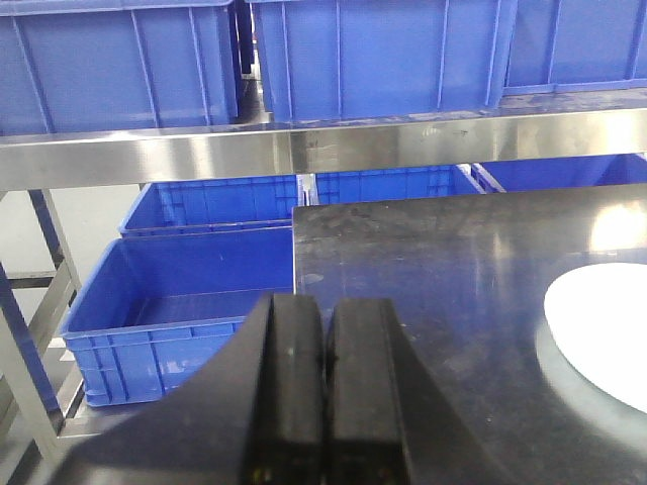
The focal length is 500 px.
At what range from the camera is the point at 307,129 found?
0.600 m

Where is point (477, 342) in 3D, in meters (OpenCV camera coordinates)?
(0.135, 0.098, 0.406)

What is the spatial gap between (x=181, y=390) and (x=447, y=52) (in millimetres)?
636

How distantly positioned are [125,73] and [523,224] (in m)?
0.507

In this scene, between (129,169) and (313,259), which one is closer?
(313,259)

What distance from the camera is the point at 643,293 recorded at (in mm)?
455

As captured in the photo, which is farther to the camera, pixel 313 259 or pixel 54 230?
pixel 54 230

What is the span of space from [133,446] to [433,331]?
38.4cm

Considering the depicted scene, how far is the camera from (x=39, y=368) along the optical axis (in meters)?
0.818

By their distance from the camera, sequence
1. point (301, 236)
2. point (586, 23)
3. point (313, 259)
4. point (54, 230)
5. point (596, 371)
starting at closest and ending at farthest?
point (596, 371) < point (313, 259) < point (301, 236) < point (586, 23) < point (54, 230)

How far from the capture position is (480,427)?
333 mm

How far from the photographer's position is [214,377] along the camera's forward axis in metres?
0.081

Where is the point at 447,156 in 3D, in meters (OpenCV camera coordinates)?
(0.170, -0.082, 0.621)

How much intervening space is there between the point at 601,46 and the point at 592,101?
0.435ft

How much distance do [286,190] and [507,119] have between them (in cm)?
93.6

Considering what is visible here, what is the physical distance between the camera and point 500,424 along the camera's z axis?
1.099 ft

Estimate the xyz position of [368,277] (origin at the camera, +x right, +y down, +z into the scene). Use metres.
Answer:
(0.057, 0.055, 0.493)

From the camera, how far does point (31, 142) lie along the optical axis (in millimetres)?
600

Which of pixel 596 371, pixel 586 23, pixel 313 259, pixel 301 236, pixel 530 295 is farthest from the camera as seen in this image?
pixel 586 23

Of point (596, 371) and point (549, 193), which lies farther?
point (549, 193)

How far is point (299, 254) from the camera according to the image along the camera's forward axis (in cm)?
53.6

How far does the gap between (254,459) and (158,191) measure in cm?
144.1

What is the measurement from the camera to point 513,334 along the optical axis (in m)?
0.412
